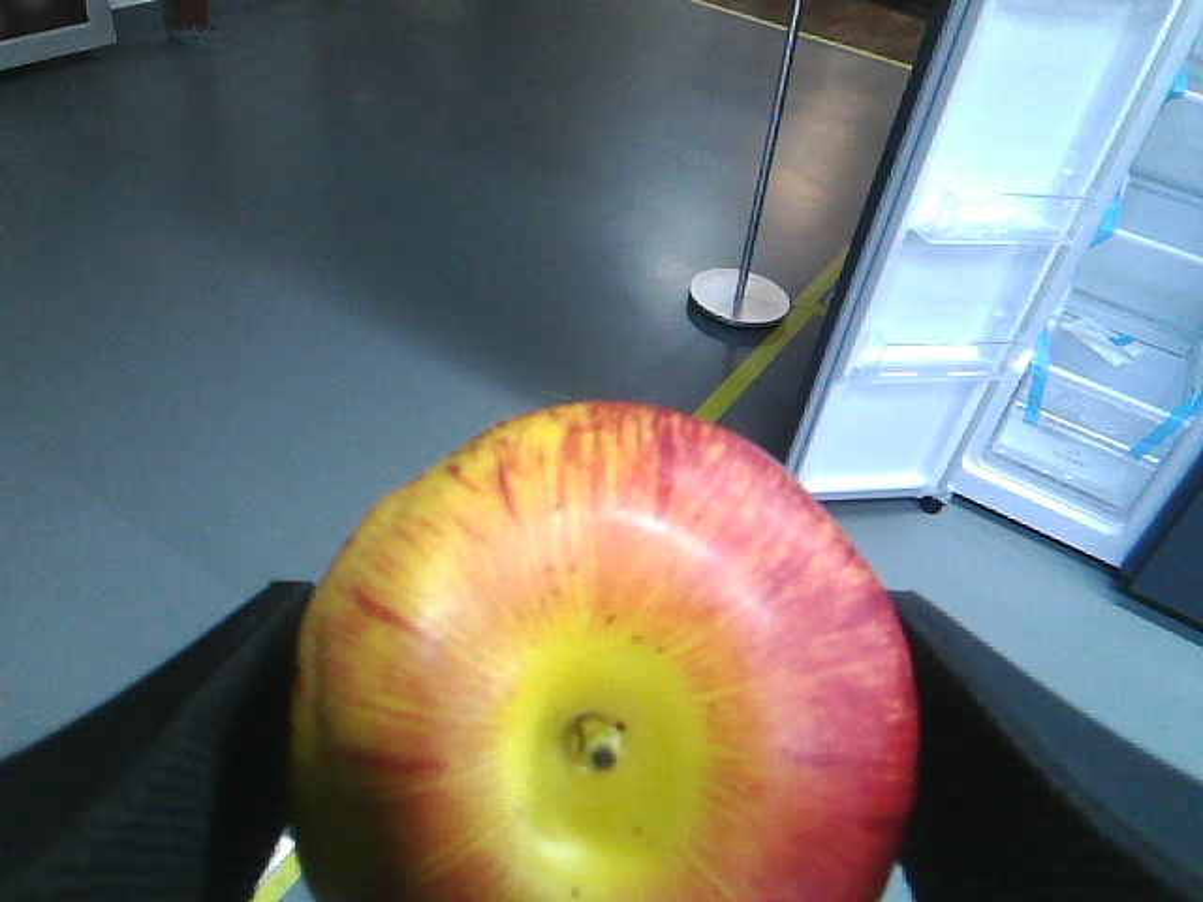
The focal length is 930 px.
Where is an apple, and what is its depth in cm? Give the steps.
Location: (602, 639)
Edges: (297, 653), (908, 653)
Span in pixels = 908 - 297 = 611 px
True span ≈ 6.6 cm
Distance from the camera = focal length * true span / span in pixels = 930 * 6.6 / 611 = 10.0 cm
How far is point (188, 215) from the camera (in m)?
2.47
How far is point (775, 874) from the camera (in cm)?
9.1
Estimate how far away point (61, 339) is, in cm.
200.5
